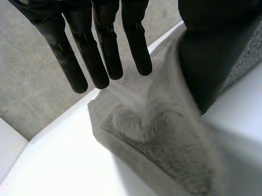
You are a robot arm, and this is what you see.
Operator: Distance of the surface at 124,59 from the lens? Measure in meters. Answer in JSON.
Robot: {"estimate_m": 0.692}
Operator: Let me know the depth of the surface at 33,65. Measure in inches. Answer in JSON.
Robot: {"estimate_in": 23.4}
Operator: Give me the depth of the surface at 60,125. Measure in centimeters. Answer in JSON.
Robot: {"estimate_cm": 47.4}
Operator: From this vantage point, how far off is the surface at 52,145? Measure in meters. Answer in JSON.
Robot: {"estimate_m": 0.366}
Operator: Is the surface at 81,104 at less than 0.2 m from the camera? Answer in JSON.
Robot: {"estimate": false}
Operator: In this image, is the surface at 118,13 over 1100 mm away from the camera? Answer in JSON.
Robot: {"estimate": false}
